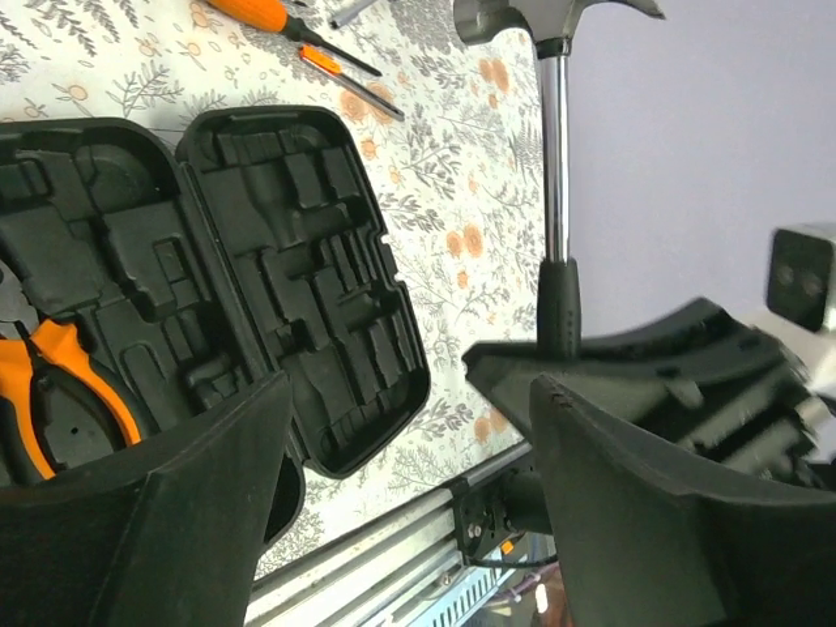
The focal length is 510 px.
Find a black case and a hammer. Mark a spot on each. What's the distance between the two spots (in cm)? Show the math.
Black case: at (213, 268), depth ≈ 29.5 cm
Hammer: at (550, 20), depth ≈ 18.2 cm
Difference in the image plane ≈ 18.5 cm
Depth difference = 29.5 − 18.2 = 11.3 cm
Distance = √(difference in the image plane² + depth difference²) = √(18.5² + 11.3²) = 21.7 cm
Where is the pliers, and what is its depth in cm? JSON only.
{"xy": [35, 346], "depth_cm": 23.3}
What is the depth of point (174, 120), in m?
0.32
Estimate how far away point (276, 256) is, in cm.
33.8
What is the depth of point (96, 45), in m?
0.29
